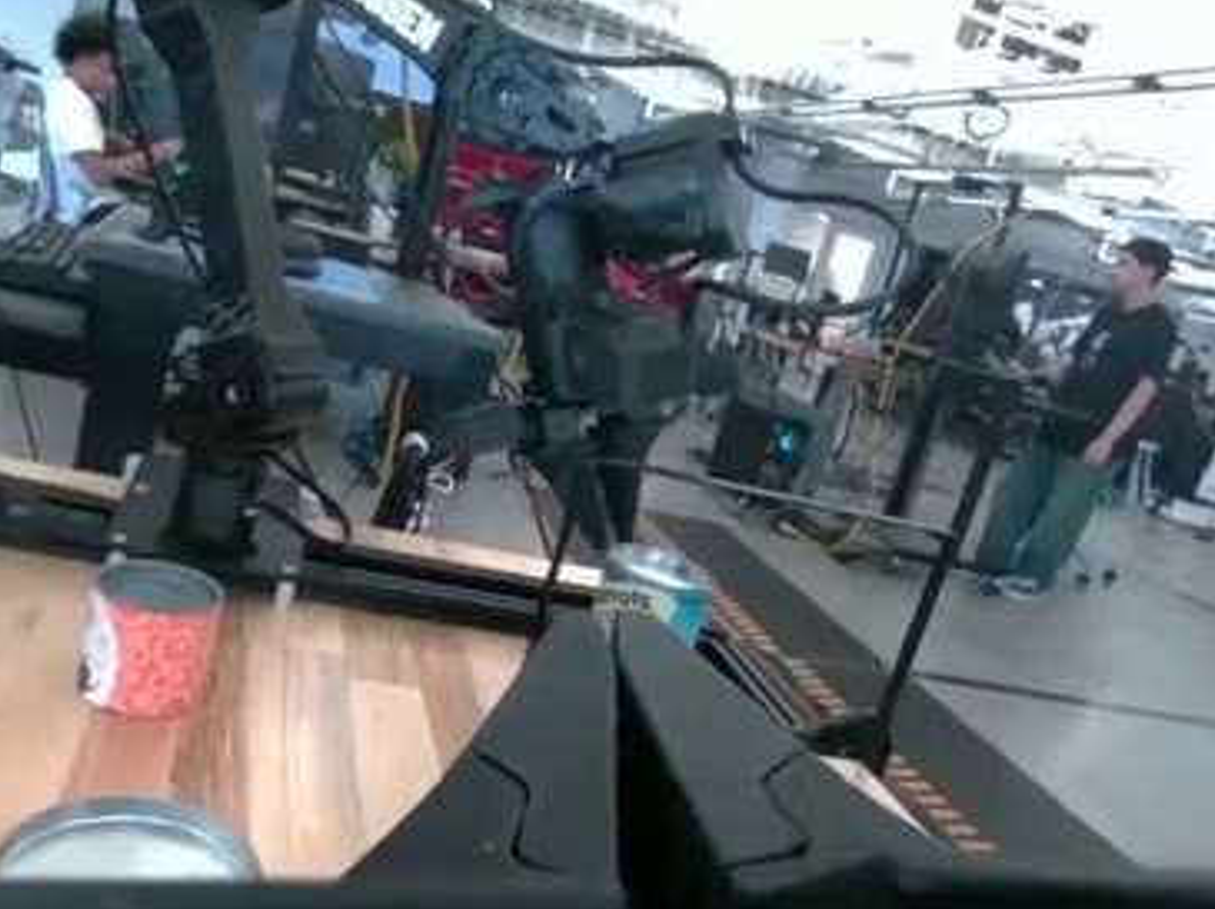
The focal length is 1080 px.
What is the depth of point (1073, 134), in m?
4.589
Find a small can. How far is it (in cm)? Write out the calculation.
Location: (654, 581)
Edges: (604, 577), (707, 602)
Apparent span = sqrt((707 - 604)^2 + (602 - 577)^2) = 106 px
Actual span: about 6.3 cm
Depth = focal length * actual span / apparent span = 1080 * 6.3 / 106 = 64.2 cm
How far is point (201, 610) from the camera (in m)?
0.537
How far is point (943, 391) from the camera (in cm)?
439.7
